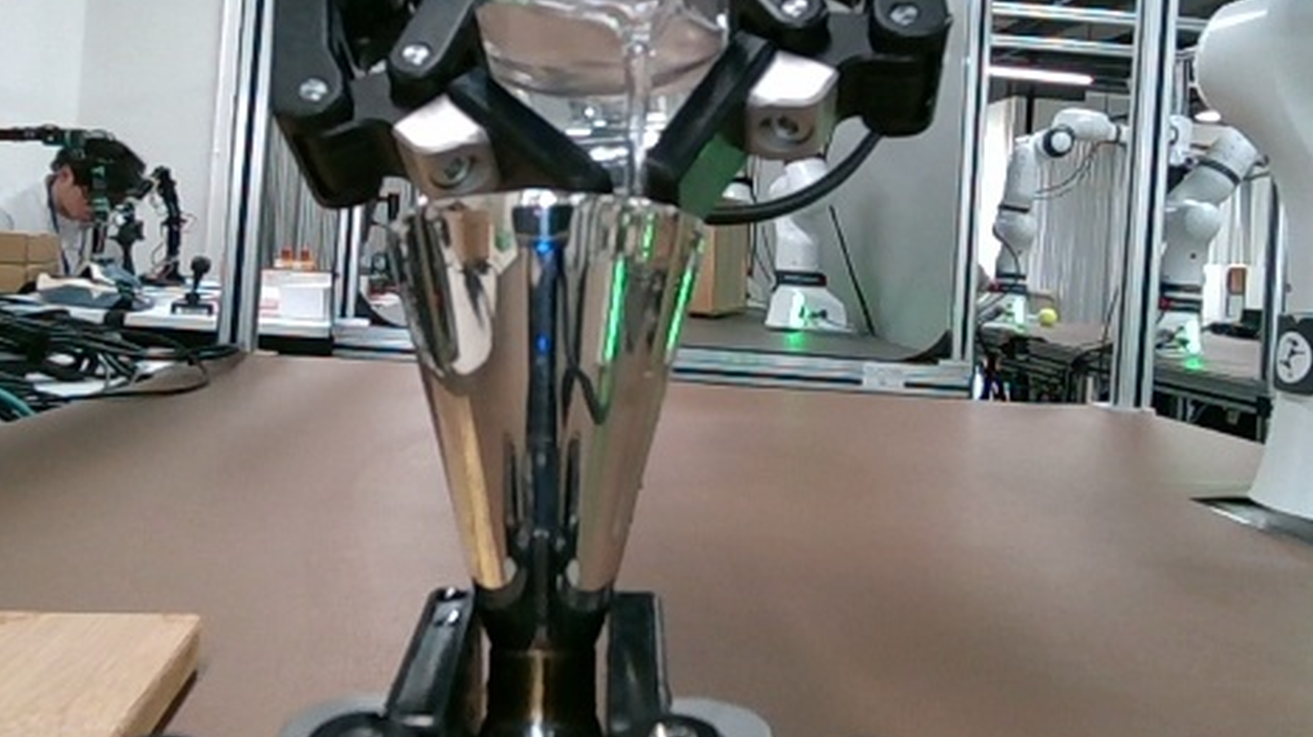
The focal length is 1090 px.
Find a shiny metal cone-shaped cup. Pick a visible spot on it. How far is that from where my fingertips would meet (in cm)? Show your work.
Where the fingertips would meet: at (542, 654), depth ≈ 16.4 cm
Shiny metal cone-shaped cup: at (549, 299), depth ≈ 13.2 cm
Forward = object depth − fingertip depth = 13.2 − 16.4 = -3.2 cm
Right of the fingertips ≈ 0.3 cm
Down from the fingertips ≈ -5.5 cm
Total distance = √(forward² + right² + down²) = √((-3.2)² + 0.3² + (-5.5)²) = 6.4 cm
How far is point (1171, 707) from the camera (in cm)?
42.3
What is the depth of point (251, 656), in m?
0.41
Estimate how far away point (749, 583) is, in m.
0.55
